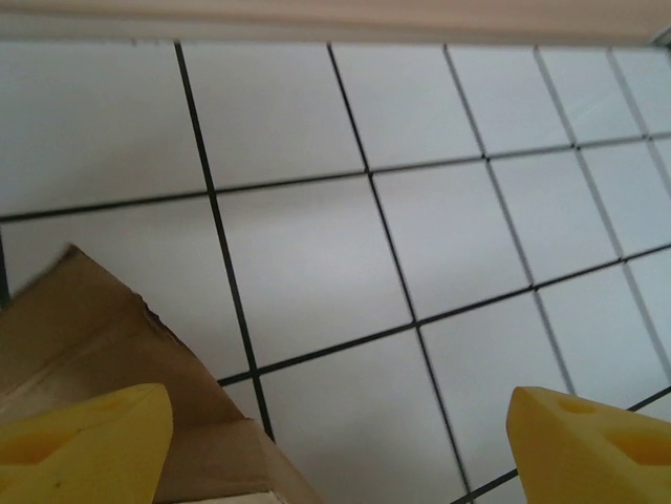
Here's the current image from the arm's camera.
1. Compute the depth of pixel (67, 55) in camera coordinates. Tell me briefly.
Around 22.3 cm.
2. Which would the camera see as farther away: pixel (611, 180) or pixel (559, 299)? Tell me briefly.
Pixel (611, 180), I'd say.
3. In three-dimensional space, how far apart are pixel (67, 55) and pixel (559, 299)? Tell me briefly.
~34.4 cm
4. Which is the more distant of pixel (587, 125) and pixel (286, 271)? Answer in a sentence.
Pixel (587, 125), it's more distant.
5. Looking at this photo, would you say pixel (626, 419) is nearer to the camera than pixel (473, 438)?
Yes
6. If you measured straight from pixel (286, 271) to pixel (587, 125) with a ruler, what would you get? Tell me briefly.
About 30.4 cm.
